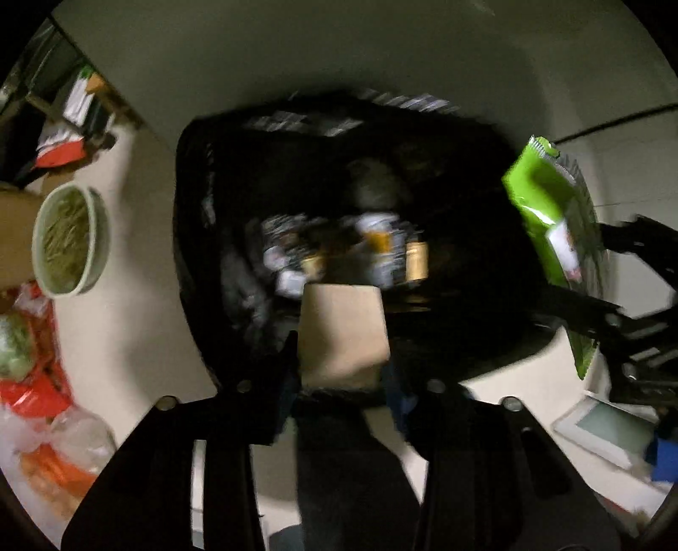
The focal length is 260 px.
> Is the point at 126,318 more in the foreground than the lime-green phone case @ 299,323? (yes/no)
I can't see the lime-green phone case here.
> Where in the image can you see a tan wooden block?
343,329
